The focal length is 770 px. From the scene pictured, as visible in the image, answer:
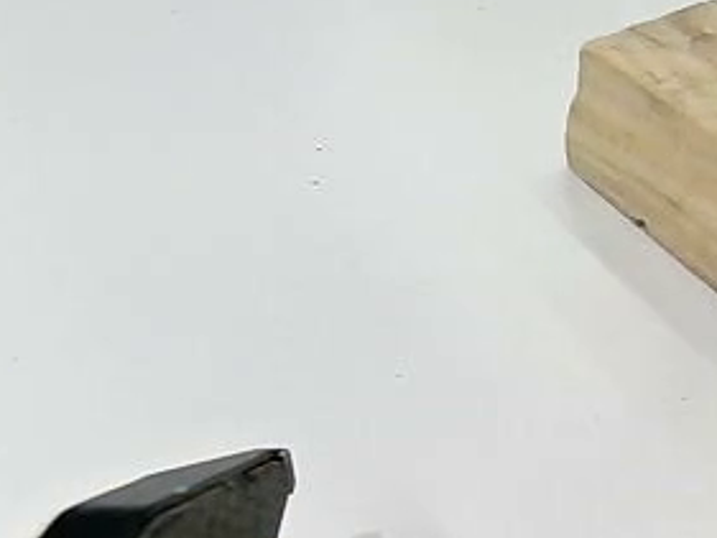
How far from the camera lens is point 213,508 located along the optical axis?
8.1cm

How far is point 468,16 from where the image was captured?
229mm

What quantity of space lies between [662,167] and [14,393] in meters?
0.126

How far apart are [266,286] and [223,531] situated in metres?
0.082

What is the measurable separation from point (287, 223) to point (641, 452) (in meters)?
0.091

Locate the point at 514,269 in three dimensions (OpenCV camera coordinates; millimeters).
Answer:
(31, -1, 157)

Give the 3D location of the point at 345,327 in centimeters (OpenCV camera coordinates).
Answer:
(-0.2, 1.1, 15.0)

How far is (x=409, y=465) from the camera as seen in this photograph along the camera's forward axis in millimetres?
125

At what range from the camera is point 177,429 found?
137 millimetres

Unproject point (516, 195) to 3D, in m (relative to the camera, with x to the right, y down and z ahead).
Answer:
(0.035, -0.017, 0.174)

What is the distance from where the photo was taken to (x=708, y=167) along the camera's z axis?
142 millimetres

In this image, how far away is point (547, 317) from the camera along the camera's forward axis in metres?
0.146

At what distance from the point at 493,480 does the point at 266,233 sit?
3.04 inches

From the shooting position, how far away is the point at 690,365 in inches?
5.16

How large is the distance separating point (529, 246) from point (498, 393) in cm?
4.0

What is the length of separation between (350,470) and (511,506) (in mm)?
27

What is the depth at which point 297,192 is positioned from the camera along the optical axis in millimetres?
183

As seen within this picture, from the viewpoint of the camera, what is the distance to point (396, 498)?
12.1cm
